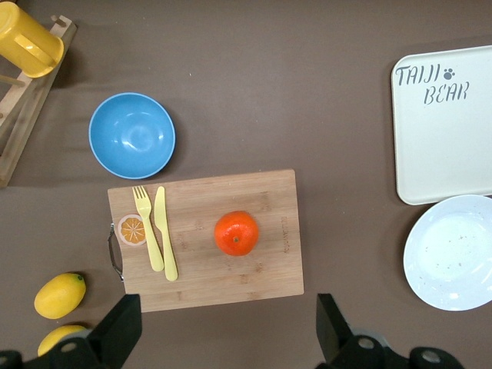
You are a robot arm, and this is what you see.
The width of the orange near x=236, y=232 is 7.2 cm.
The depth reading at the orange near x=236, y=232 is 47.6 cm.
